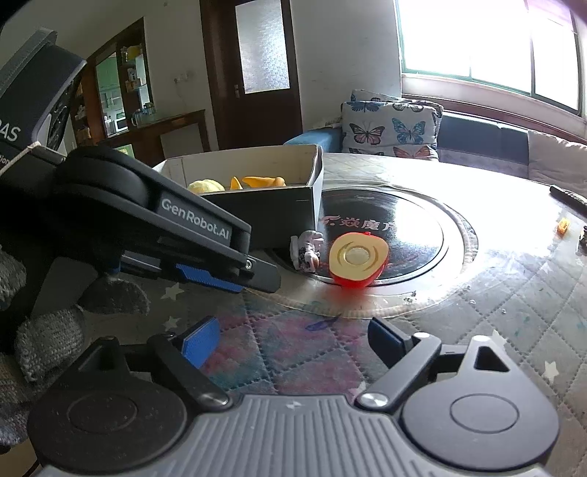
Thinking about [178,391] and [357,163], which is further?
[357,163]

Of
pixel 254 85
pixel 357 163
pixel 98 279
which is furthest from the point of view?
pixel 254 85

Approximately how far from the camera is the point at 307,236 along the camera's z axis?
0.866 ft

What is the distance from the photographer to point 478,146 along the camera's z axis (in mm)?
1422

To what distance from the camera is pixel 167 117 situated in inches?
90.95

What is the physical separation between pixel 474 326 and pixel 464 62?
2.786 meters

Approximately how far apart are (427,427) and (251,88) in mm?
2790

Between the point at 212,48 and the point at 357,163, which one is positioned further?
the point at 212,48

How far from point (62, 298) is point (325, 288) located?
20.0 centimetres

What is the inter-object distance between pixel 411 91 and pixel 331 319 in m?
2.539

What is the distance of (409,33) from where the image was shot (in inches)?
68.60

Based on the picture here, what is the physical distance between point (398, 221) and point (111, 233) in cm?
32.4

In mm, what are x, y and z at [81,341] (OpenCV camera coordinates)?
(-96, 40, 91)

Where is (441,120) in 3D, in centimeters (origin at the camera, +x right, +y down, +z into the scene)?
(98.4, -89.0, 146.6)

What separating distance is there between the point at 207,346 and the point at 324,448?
79 millimetres

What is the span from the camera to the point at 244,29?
188.4cm

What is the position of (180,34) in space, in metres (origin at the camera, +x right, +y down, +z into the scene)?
(-1.088, -2.100, 1.795)

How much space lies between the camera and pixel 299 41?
5.252 feet

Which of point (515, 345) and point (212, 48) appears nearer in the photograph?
point (515, 345)

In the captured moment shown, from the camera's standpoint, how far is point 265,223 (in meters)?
0.276

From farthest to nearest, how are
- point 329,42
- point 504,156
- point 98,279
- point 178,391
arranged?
point 329,42 > point 504,156 > point 98,279 > point 178,391

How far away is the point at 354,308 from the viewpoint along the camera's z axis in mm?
214

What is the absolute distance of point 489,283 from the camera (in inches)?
8.43
